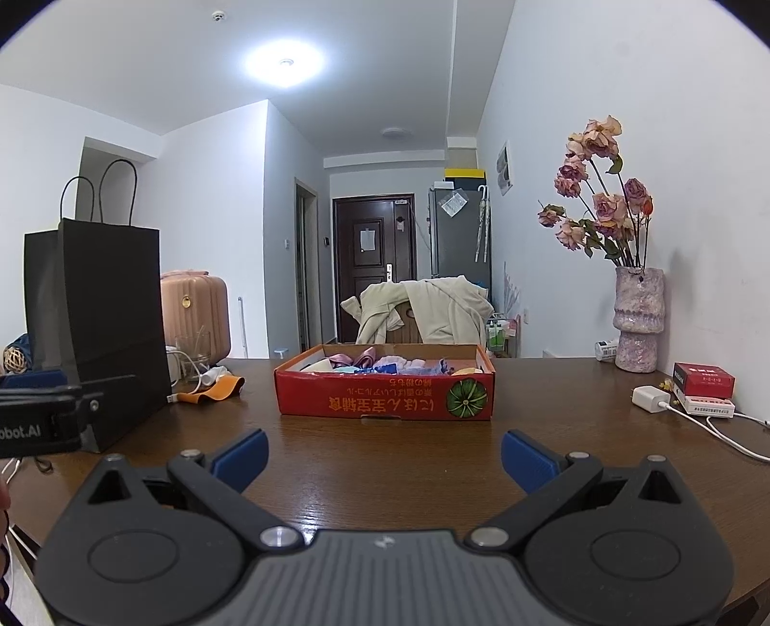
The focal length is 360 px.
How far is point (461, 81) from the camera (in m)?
2.219
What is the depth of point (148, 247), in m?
0.508
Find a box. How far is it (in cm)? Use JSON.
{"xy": [327, 394], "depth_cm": 51.2}
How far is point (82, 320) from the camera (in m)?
0.346
